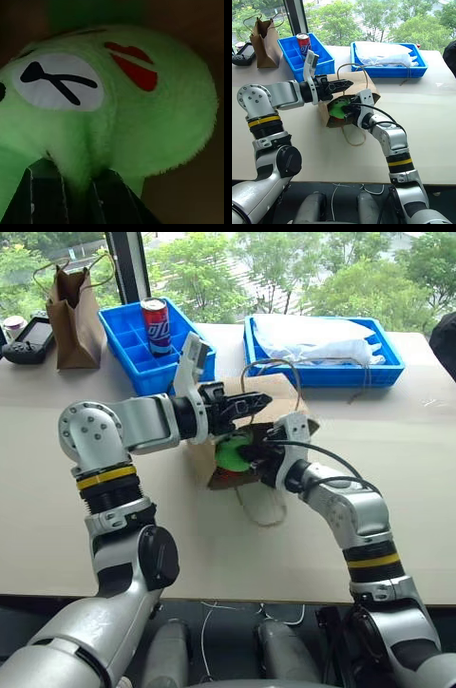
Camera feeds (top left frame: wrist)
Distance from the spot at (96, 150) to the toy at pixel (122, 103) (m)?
Roughly 0.017 m
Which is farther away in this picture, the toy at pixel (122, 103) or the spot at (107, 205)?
The toy at pixel (122, 103)
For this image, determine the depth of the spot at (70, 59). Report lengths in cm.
Roughly 11.2 cm
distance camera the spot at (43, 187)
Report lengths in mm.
Roughly 82 mm
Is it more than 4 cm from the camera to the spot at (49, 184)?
Yes
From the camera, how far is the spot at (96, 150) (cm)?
Roughly 9.9 cm
